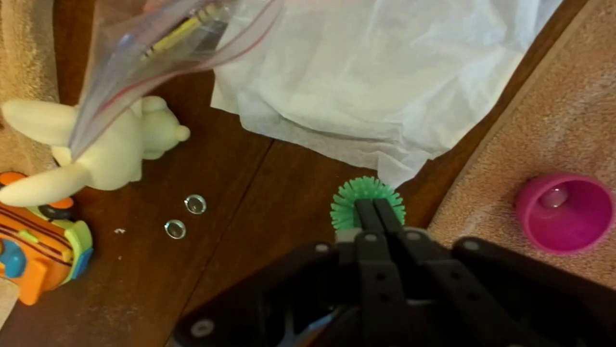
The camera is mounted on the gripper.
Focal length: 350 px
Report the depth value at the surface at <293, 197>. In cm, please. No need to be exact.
30cm from the camera.

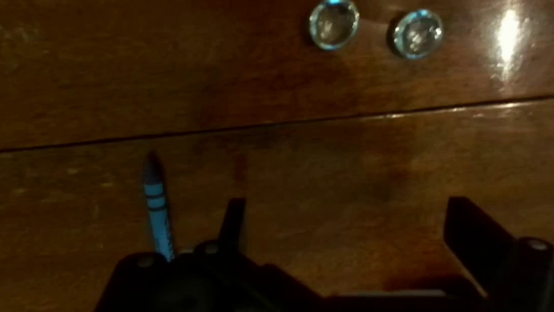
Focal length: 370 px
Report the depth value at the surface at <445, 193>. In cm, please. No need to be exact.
18cm from the camera.

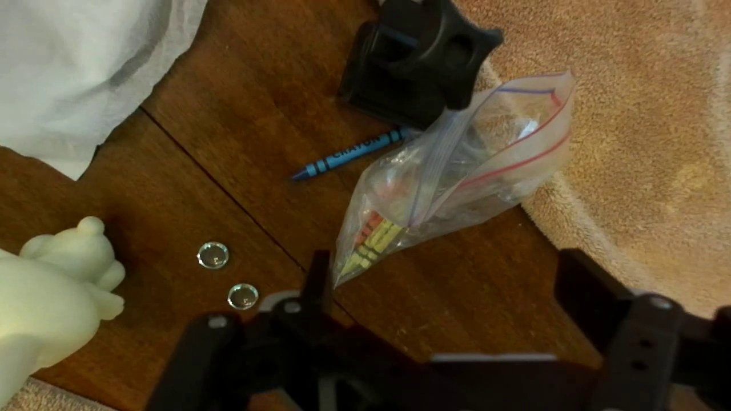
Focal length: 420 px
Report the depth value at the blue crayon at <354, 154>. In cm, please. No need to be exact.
27cm from the camera.

